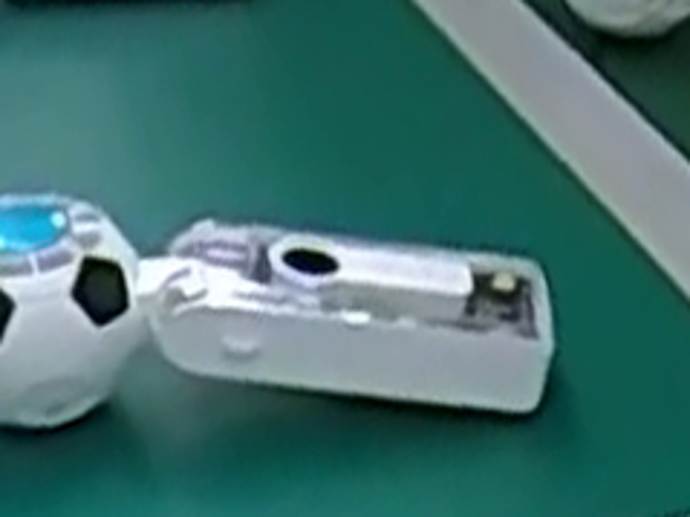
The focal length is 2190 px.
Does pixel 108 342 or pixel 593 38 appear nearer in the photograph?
pixel 108 342

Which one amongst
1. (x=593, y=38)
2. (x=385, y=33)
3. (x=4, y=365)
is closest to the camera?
(x=4, y=365)

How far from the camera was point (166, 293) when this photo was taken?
607 millimetres

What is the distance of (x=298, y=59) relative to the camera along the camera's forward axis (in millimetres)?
961

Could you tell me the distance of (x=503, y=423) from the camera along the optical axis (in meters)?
0.62

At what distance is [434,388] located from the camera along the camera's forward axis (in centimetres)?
60.7

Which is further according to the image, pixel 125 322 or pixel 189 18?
pixel 189 18

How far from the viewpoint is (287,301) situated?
606 millimetres

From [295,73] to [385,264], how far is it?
35.7cm

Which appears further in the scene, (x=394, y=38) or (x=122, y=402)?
(x=394, y=38)

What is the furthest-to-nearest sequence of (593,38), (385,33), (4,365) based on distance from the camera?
1. (385,33)
2. (593,38)
3. (4,365)

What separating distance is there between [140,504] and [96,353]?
44 mm

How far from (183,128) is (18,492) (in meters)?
0.37

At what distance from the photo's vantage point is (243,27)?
37.04 inches

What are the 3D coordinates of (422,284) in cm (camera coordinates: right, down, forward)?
(2.2, 0.7, 61.5)

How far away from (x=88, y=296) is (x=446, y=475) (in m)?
0.11

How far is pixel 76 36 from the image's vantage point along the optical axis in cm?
93.0

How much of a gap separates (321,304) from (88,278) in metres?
0.06

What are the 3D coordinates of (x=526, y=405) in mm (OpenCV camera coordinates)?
(51, 41, 614)

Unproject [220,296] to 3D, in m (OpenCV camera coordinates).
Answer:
(-0.034, 0.010, 0.607)

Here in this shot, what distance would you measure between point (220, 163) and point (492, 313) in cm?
39.8

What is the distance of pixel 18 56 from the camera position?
921mm

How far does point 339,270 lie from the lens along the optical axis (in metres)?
0.61
